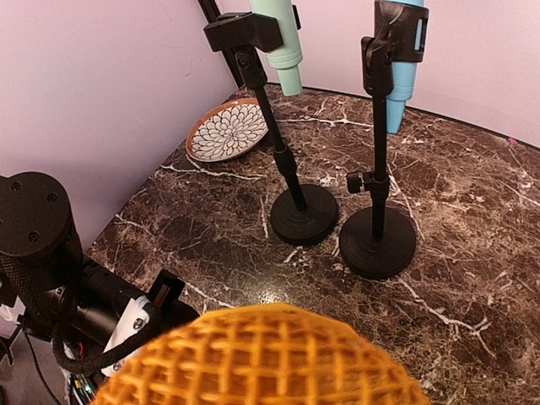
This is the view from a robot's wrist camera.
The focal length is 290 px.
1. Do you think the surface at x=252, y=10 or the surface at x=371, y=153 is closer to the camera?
surface at x=252, y=10
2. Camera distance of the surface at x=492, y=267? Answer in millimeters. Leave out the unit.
304
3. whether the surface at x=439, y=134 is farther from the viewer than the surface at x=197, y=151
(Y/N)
N.
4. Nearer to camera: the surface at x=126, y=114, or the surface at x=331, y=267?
surface at x=331, y=267
